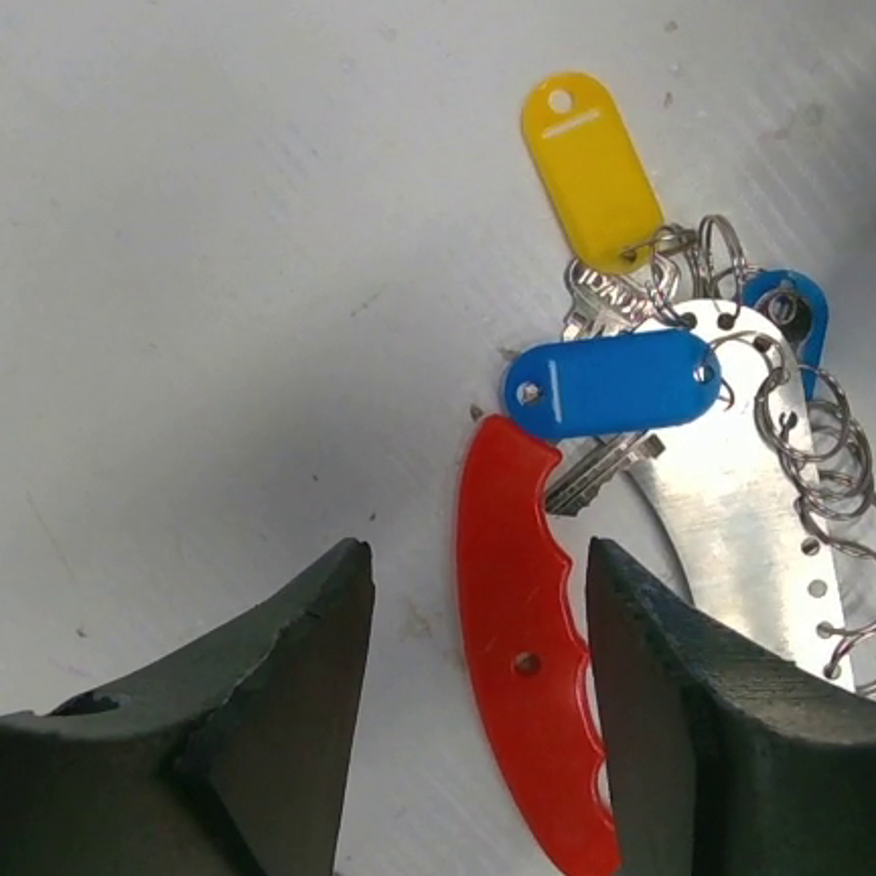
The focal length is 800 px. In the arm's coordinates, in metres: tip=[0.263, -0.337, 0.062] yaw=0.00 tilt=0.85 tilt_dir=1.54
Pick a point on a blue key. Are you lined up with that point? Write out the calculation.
Blue key: at (649, 380)
Going straight down, the gripper lands at: (478, 531)
Error right in the image ≈ 0.038 m
Error up in the image ≈ 0.035 m
Image right, in the arm's axes = (cos(yaw), sin(yaw)) = (cos(0.00), sin(0.00)) = (1.000, 0.000)
Image up, in the arm's axes = (-sin(yaw), cos(yaw)) = (0.000, 1.000)
Move = error right * image right + error up * image up = 0.038 * (1.000, 0.000) + 0.035 * (0.000, 1.000) = (0.038, 0.035) m
New position = tip + move = (0.263, -0.337) + (0.038, 0.035) = (0.301, -0.302) m
Length of the move = sqrt(0.038^2 + 0.035^2) = 0.052 m
Lined up (within 0.02 m)? 0.052 >= 0.02, so no
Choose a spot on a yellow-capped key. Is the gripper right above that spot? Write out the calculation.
Yellow-capped key: at (582, 151)
Going straight down, the gripper lands at: (478, 531)
Error right in the image ≈ 0.023 m
Error up in the image ≈ 0.088 m
Image right, in the arm's axes = (cos(yaw), sin(yaw)) = (cos(0.00), sin(0.00)) = (1.000, 0.000)
Image up, in the arm's axes = (-sin(yaw), cos(yaw)) = (0.000, 1.000)
Move = error right * image right + error up * image up = 0.023 * (1.000, 0.000) + 0.088 * (0.000, 1.000) = (0.023, 0.088) m
New position = tip + move = (0.263, -0.337) + (0.023, 0.088) = (0.286, -0.249) m
Length of the move = sqrt(0.023^2 + 0.088^2) = 0.091 m
Lined up (within 0.02 m)? 0.091 >= 0.02, so no
